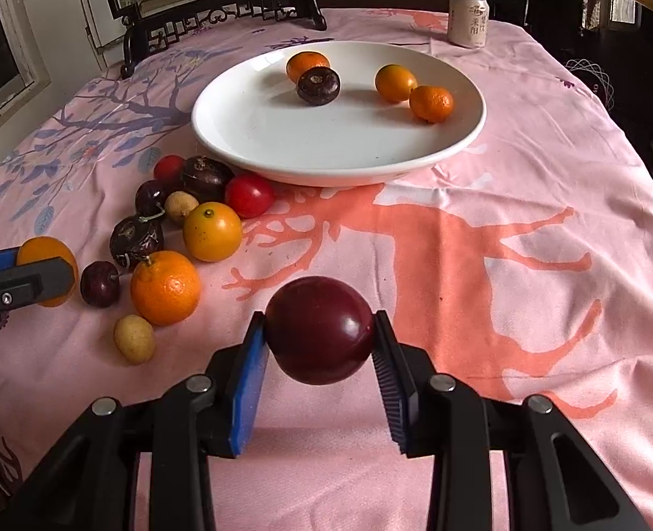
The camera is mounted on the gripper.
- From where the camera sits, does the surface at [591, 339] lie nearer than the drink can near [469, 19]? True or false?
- true
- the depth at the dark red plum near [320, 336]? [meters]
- I'd estimate 0.104 m.
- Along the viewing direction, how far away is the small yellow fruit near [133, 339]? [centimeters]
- I'd estimate 15.1 cm.
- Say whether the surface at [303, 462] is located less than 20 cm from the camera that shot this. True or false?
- true
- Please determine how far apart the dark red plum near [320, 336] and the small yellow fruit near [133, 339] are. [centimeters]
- I get 11.0 cm.
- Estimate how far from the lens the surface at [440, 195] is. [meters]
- 0.215 m, roughly.
